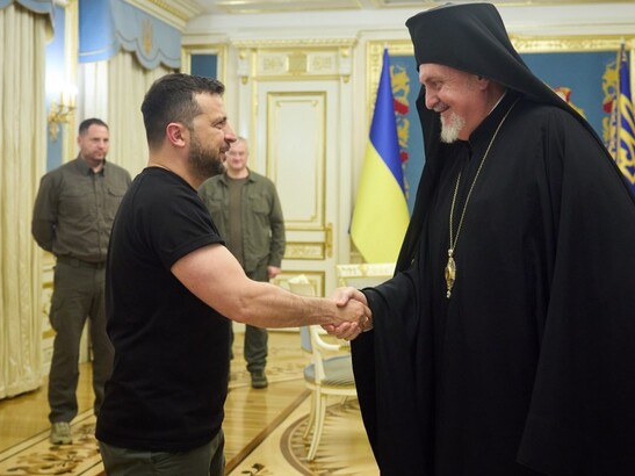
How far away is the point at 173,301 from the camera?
6.04 feet

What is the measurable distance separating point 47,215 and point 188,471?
284cm

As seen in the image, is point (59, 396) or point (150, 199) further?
point (59, 396)

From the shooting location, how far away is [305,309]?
6.50 ft

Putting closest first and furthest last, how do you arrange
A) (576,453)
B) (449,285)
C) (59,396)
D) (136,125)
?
1. (576,453)
2. (449,285)
3. (59,396)
4. (136,125)

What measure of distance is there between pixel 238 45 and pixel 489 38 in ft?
21.8

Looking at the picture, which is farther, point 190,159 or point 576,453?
point 190,159

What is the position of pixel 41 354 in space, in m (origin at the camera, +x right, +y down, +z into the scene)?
(-1.96, 0.83, 5.52)

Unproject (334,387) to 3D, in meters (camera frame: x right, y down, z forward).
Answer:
(0.09, 0.77, 3.99)

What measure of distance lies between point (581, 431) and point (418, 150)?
650cm

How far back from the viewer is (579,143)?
1.69 metres

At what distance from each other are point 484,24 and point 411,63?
20.4 ft

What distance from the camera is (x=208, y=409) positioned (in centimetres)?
189

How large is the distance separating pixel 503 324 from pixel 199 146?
0.86 meters

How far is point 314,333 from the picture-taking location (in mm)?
4087

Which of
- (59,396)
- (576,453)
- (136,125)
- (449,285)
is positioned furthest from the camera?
(136,125)

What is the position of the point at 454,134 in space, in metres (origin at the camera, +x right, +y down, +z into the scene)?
(0.36, -0.27, 2.03)

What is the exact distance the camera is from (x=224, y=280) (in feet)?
5.77

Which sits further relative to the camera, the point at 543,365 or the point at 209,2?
the point at 209,2

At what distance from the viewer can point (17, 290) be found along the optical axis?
5.24 meters

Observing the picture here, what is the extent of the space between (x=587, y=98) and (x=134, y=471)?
6885 mm

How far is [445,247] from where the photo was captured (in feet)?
6.55

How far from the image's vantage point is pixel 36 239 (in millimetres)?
4398
